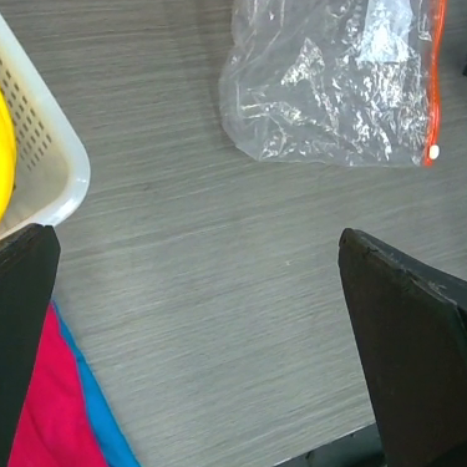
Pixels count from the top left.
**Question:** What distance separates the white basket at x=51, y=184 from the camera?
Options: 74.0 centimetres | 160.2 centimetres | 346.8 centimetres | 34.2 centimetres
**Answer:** 34.2 centimetres

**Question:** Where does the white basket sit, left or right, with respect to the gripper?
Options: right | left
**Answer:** left

